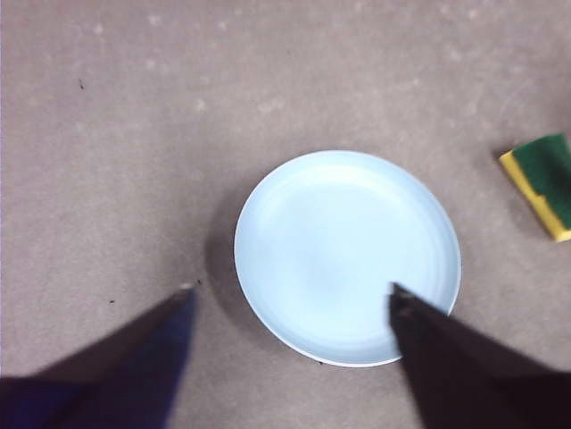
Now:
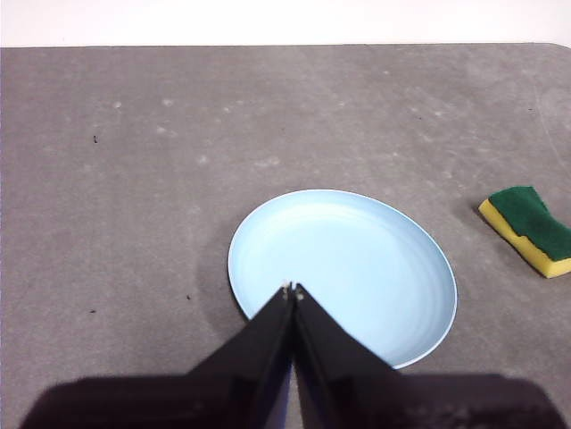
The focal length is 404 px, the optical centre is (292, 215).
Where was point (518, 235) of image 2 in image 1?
[536, 195]
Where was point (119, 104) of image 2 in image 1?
[100, 27]
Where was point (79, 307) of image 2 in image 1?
[99, 297]
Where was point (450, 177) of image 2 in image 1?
[474, 112]
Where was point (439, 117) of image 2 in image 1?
[472, 20]
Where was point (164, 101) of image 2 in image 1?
[150, 18]
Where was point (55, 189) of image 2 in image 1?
[51, 157]
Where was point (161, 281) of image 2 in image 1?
[171, 264]
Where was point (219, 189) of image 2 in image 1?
[220, 145]
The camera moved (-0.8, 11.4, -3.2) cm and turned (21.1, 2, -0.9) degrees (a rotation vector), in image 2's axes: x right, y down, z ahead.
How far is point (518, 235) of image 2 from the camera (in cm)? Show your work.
Match in image 1: (536, 195)
Lens distortion: small
With the camera's turn undone = (536, 195) rotated by (-21.1, -2, 0.9) degrees = (528, 351)
Shift in y = 351 - 235 = 116 px
Pixels from centre = 351 - 215 = 136 px
Depth = (focal length * move down - pixels from centre * move ahead) / shift = (404 * 11.4 - 136 * (-3.2)) / 116 = (4605.6 - (-435.2)) / 116 = 5040.8 / 116 = 43.5 cm
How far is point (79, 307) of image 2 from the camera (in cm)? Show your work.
Match in image 1: (99, 297)
Lens distortion: small
With the camera's turn undone = (99, 297) rotated by (-21.1, -2, 0.9) degrees = (45, 473)
Shift in y = 473 - 307 = 166 px
Pixels from centre = 473 - 215 = 258 px
Depth = (focal length * move down - pixels from centre * move ahead) / shift = (404 * 11.4 - 258 * (-3.2)) / 166 = (4605.6 - (-825.6)) / 166 = 5431.2 / 166 = 32.7 cm
